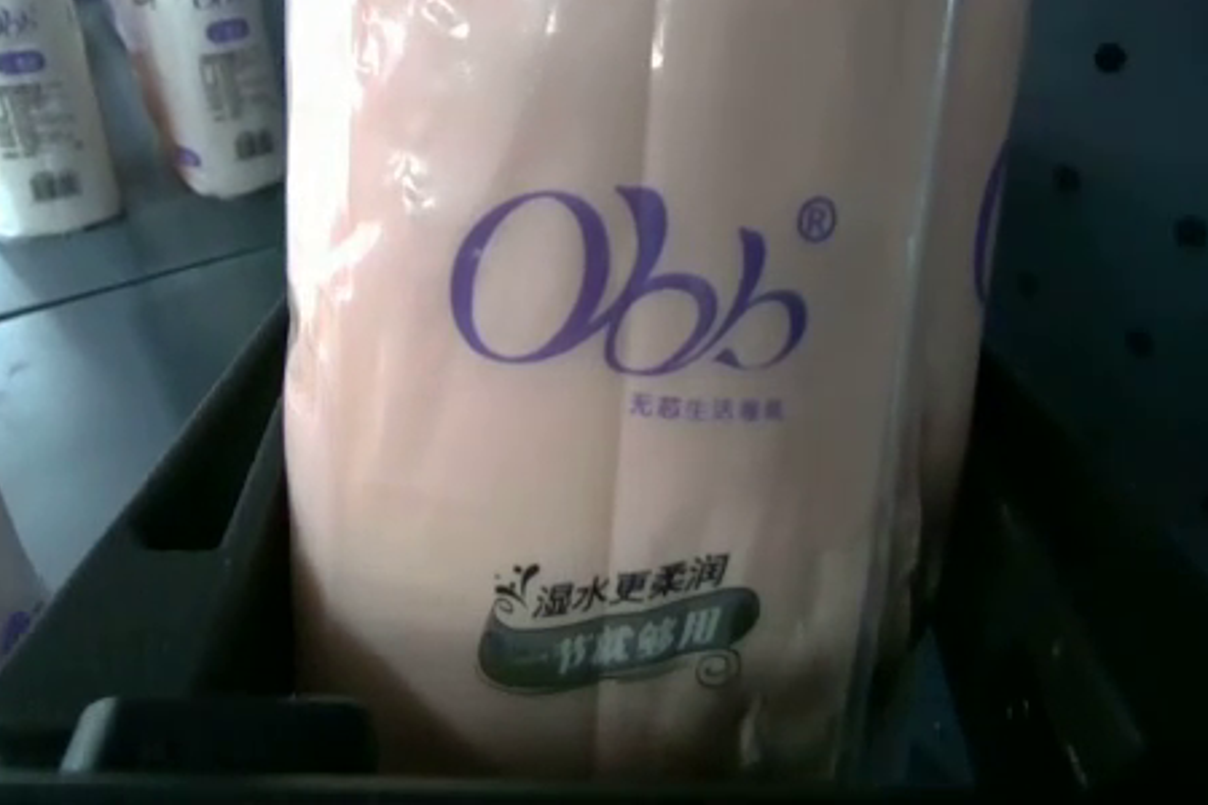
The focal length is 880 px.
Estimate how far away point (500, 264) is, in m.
0.071
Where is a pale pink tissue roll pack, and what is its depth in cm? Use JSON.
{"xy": [656, 44], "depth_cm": 6.7}
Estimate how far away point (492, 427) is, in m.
0.074
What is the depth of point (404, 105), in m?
0.071
